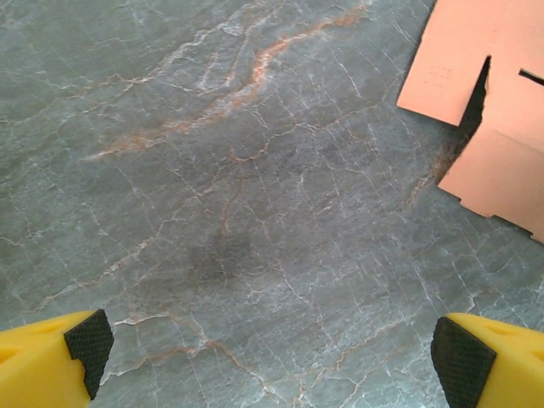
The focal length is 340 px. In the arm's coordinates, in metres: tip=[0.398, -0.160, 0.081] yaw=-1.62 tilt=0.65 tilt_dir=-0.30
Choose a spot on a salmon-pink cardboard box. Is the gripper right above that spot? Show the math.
Salmon-pink cardboard box: at (495, 178)
Going straight down, the gripper lands at: (247, 302)
Offset right in the picture ≈ 0.133 m
Offset up in the picture ≈ 0.062 m
Picture right, in the arm's axes = (cos(yaw), sin(yaw)) = (cos(-1.62), sin(-1.62)) = (-0.049, -0.999)
Picture up, in the arm's axes = (-sin(yaw), cos(yaw)) = (0.999, -0.049)
Move = offset right · picture right + offset up · picture up = 0.133 · (-0.049, -0.999) + 0.062 · (0.999, -0.049) = (0.055, -0.136) m
Target = tip + move = (0.398, -0.160) + (0.055, -0.136) = (0.453, -0.296) m
Distance to move = √(0.055² + (-0.136)²) = 0.147 m
Lined up (within 0.02 m)? 0.147 ≥ 0.02, so no
